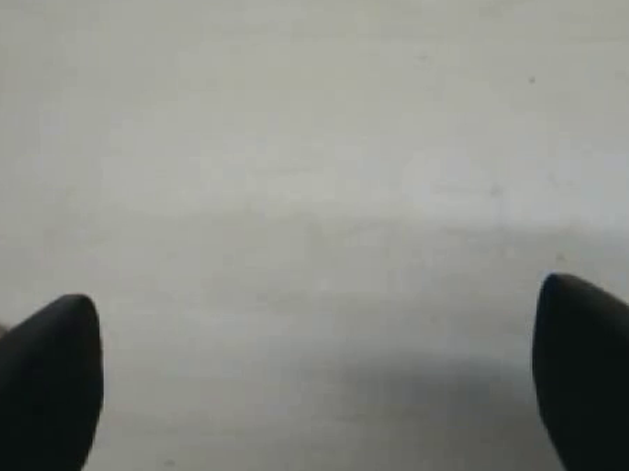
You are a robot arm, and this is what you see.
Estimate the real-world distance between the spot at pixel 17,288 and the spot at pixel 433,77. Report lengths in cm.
Approx. 15.8 cm

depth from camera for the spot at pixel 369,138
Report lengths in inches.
Approx. 8.1 in

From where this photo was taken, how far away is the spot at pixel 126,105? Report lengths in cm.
Approx. 23.1 cm

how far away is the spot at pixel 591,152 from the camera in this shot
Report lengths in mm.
Approx. 186 mm

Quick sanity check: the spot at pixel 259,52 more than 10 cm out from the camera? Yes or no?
Yes

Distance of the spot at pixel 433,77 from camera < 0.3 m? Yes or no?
Yes

